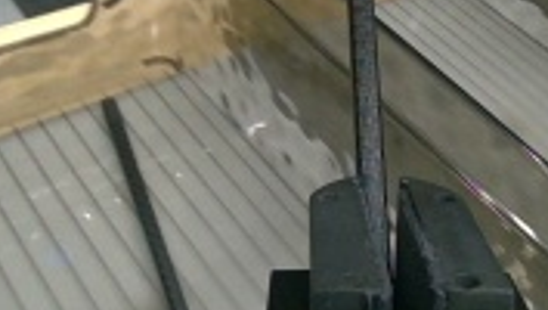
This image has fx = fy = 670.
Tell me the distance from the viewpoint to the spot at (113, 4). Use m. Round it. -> 0.29 metres
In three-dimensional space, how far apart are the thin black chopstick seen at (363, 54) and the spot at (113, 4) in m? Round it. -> 0.19 metres
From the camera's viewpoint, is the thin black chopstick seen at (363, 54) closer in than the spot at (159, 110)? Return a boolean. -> true
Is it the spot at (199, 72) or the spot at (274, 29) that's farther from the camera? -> the spot at (199, 72)
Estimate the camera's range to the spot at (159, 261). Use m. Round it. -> 0.25 metres
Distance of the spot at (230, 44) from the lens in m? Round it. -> 0.27 metres
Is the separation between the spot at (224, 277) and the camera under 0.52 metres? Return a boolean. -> true
